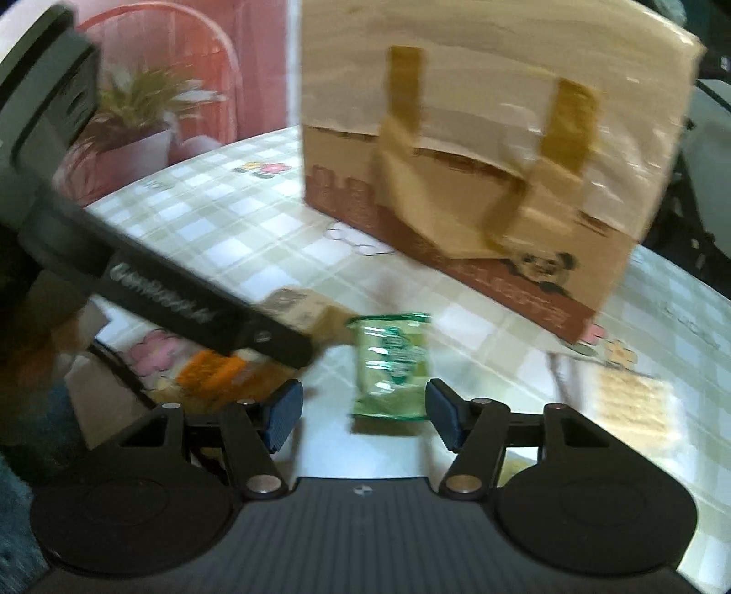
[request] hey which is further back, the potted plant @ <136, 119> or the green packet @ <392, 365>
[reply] the potted plant
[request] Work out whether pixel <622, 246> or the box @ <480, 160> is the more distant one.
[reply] the box @ <480, 160>
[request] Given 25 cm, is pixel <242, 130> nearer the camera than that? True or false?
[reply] false
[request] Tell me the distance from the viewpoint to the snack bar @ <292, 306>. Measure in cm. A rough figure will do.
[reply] ~19 cm
